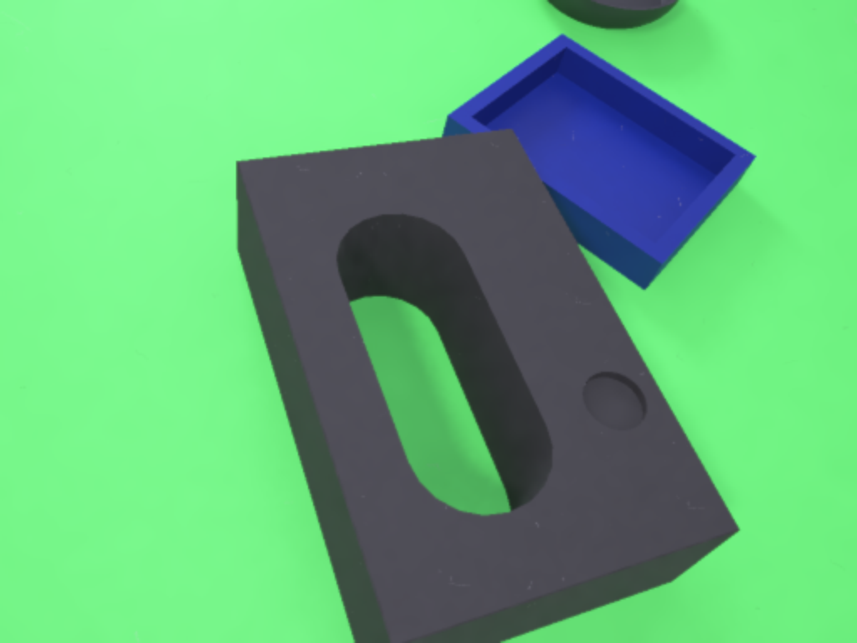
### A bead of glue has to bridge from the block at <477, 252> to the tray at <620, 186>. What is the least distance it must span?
17 mm

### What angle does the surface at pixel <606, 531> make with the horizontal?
0°

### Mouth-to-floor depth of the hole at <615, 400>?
4 mm

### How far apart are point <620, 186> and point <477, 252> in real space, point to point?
134 mm

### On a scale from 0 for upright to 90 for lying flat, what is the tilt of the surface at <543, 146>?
90°

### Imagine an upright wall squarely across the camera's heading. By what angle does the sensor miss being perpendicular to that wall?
37°

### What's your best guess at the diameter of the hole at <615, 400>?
22 mm

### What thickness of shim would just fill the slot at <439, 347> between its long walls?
46 mm

